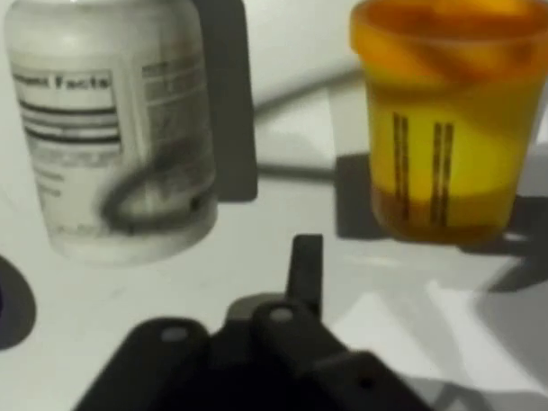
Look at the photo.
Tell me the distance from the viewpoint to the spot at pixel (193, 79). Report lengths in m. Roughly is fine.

About 0.16 m from the camera.

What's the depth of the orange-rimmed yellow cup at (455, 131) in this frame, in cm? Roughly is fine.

Roughly 14 cm from the viewpoint.

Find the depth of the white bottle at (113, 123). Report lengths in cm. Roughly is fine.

Its depth is about 15 cm.

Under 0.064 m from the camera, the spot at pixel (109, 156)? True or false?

False

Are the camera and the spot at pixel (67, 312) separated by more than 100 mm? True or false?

True

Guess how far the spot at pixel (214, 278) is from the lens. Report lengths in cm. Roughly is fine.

22 cm.

